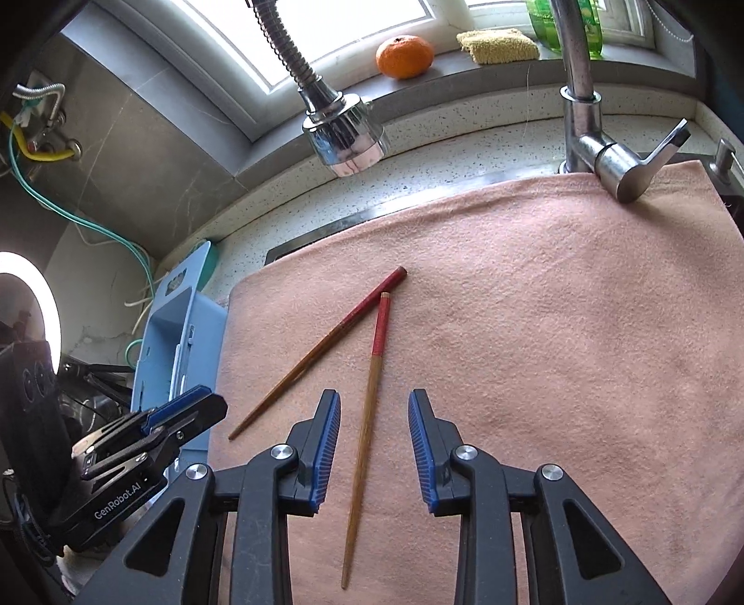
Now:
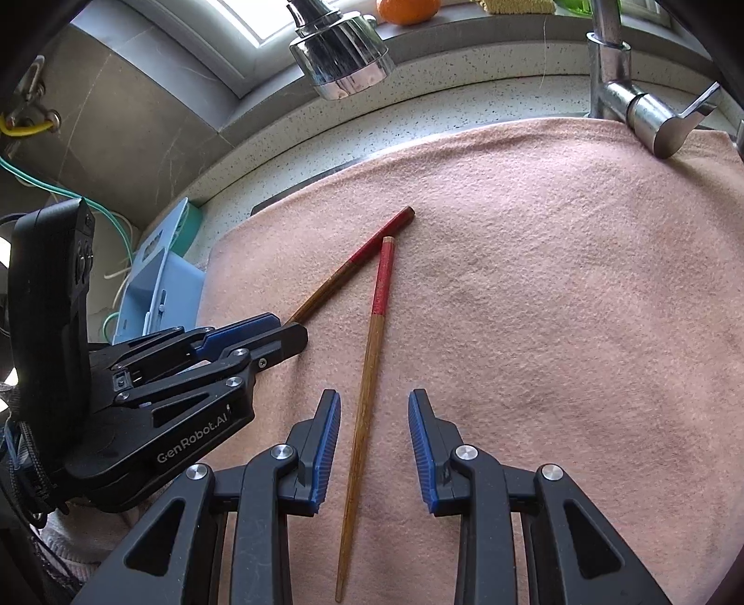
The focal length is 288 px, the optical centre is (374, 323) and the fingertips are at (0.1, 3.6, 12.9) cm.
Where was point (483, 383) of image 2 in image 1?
[455, 407]
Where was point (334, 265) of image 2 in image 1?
[342, 313]
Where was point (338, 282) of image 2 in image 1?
[345, 328]
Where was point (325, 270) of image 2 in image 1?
[335, 317]
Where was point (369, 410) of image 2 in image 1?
[370, 427]
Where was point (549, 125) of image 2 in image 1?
[522, 186]
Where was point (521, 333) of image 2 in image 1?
[484, 370]
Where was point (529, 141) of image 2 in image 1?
[503, 203]
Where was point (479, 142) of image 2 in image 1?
[461, 206]
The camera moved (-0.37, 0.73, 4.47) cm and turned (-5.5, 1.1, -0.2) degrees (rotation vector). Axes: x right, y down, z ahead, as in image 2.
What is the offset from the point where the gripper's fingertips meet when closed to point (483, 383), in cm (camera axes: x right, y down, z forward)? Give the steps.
Same point in image 1: (455, 407)
Lens distortion: small
Corrected for the turn = (455, 407) rotated by (5.5, -1.1, 0.2) degrees = (447, 378)
Shift in x = 447 - 483 = -36 px
Pixels from centre = 447 - 374 = 73 px
Depth = (focal length * move right - pixels from centre * move ahead) / shift = (288 * (-0.37) - 73 * 4.47) / (-36) = (-106.56 - 326.31) / (-36) = -432.87 / (-36) = 12.0 cm
Right of the camera: about 4.9 cm
Down from the camera: about 2.7 cm
From the fingertips = (right, down, depth) - fingertips = (4.9, 2.7, 12.0) - (0.1, 3.6, 12.9) = (4.8, -0.9, -0.9) cm
Between the fingers? maybe
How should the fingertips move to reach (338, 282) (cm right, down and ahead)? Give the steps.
Same point in image 1: (345, 328)
Lens distortion: small
Corrected for the turn = (345, 328) rotated by (5.5, -1.1, 0.2) degrees = (339, 300)
Shift in y = 300 - 282 = 18 px
Pixels from centre = 300 - 323 = -23 px
Depth = (focal length * move down - pixels from centre * move ahead) / shift = (288 * 0.73 - (-23) * 4.47) / 18 = (210.24 - (-102.81)) / 18 = 313.05 / 18 = 17.4 cm
Right of the camera = (x - centre x) * depth / focal length = (338 - 374) * 17.4 / 288 = -2.2 cm
Down from the camera = (y - centre y) * depth / focal length = (282 - 323) * 17.4 / 288 = -2.5 cm
From the fingertips = (right, down, depth) - fingertips = (-2.2, -2.5, 17.4) - (0.1, 3.6, 12.9) = (-2.3, -6.1, 4.5) cm
Between the fingers? no
